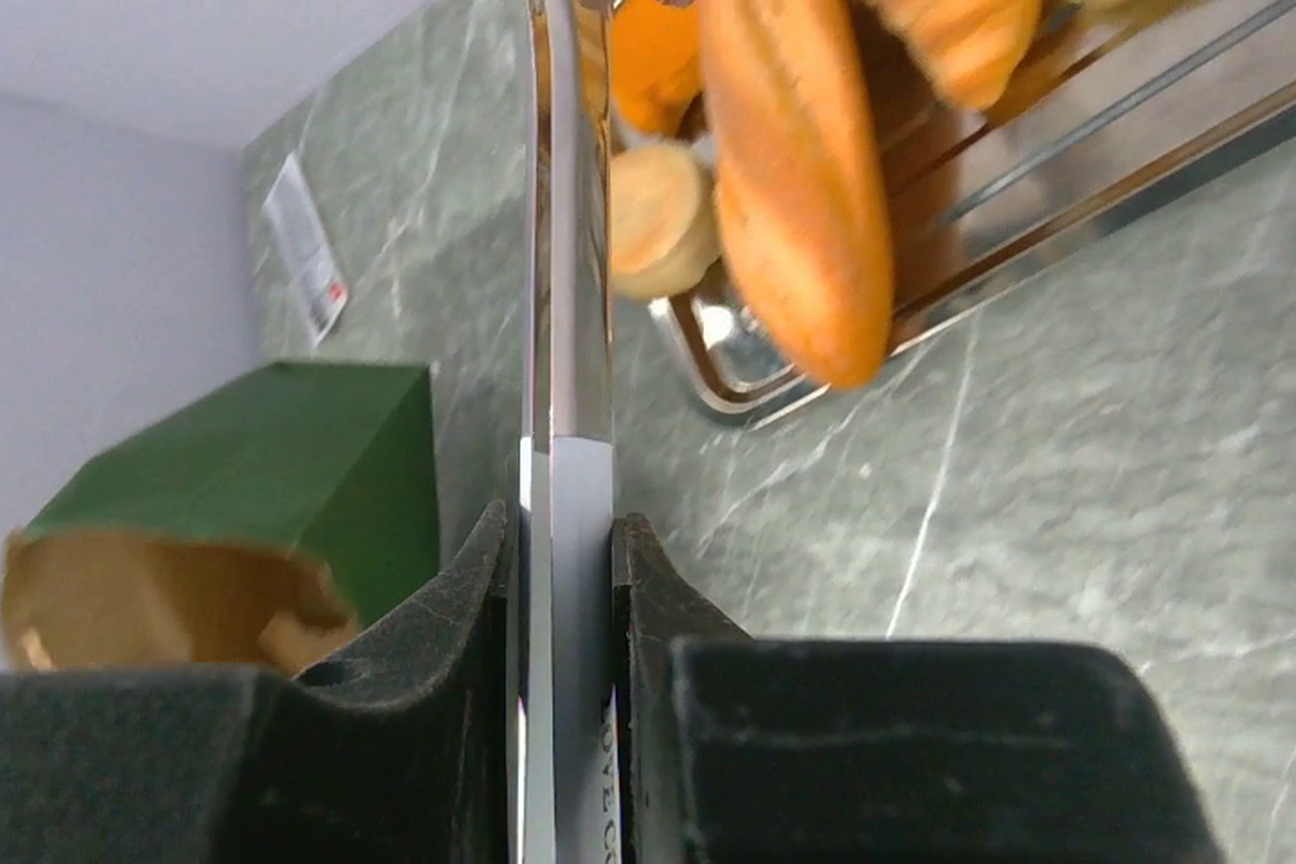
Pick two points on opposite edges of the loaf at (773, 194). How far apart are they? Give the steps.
True size ≈ 6.7 cm
Endpoints: (715, 200), (881, 183)
Apparent size = √((881 − 715)² + (200 − 183)²) = 167 px
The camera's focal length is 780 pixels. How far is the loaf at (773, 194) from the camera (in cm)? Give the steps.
Depth = focal length × true size / apparent size = 780 × 6.7 / 167 = 31.3 cm
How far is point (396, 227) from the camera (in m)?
0.623
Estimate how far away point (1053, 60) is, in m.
0.297
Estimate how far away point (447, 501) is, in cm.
60.0
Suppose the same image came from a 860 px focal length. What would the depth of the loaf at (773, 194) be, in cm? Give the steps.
Depth = focal length × true size / apparent size = 860 × 6.7 / 167 = 34.5 cm
